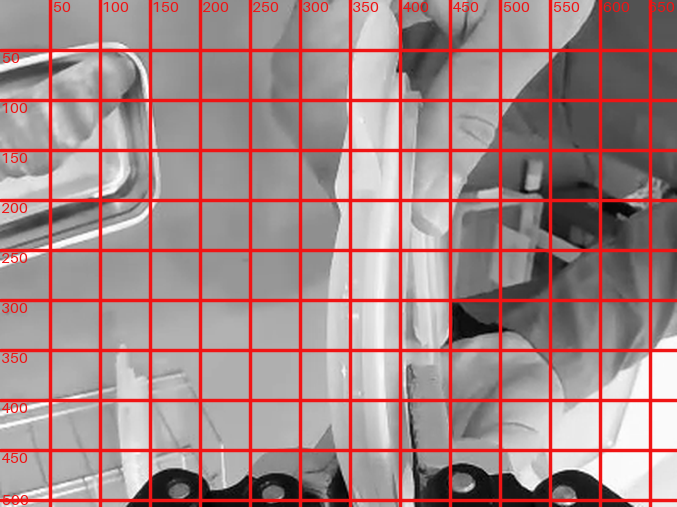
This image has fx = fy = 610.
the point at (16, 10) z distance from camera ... 36.8 centimetres
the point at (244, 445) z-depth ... 58.7 centimetres
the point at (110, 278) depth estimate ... 46.7 centimetres
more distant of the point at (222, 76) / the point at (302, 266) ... The point at (302, 266)
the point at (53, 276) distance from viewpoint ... 44.1 centimetres
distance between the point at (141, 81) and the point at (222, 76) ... 8.2 centimetres
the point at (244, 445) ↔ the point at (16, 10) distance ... 44.0 centimetres
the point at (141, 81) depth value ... 39.3 centimetres
